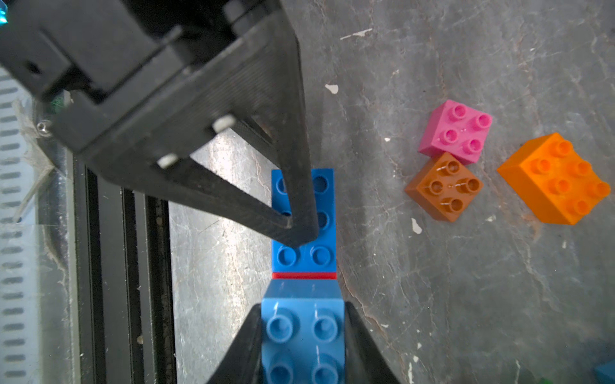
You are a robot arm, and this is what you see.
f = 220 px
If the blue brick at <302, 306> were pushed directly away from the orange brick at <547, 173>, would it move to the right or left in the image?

left

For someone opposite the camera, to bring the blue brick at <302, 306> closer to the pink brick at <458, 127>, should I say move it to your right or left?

left

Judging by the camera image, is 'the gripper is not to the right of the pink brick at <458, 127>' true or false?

true

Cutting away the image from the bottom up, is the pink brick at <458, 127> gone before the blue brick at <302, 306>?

no

